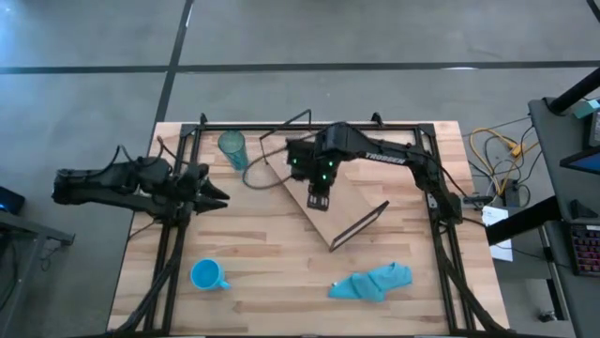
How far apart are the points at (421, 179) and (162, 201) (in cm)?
73.9
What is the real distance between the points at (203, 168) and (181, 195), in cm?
8.6
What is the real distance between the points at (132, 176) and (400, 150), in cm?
61.8
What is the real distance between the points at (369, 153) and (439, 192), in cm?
28.2
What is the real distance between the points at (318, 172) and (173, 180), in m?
0.35
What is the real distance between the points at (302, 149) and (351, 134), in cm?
11.7
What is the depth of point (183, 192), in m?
0.73
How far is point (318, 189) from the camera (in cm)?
77.3
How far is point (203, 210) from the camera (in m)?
0.75
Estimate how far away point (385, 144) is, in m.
0.66
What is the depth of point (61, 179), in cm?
72.7
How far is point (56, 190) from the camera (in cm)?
75.0
